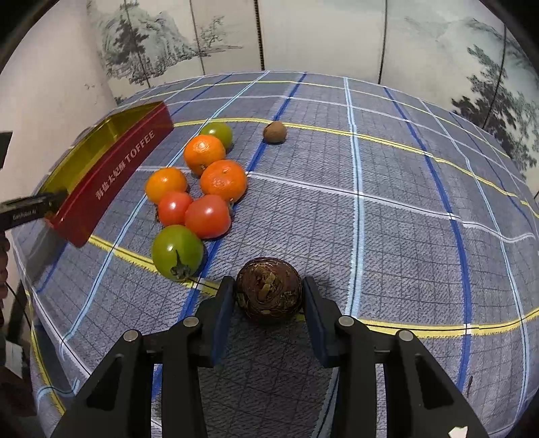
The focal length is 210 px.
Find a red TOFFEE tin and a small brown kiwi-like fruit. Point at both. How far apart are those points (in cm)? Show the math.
Red TOFFEE tin: at (111, 175), depth ≈ 18.7 cm
Small brown kiwi-like fruit: at (275, 131), depth ≈ 20.7 cm
Gap across the image ≈ 19.6 cm
Depth gap = 20.7 - 18.7 = 2.0 cm
Straight-line distance = √(gap across the image² + depth gap²) = √(19.6² + 2.0²) = 19.7 cm
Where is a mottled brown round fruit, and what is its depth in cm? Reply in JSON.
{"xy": [268, 292], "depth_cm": 10.0}
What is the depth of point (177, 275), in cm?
11.5
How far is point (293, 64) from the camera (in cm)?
66.2
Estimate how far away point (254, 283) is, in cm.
10.5
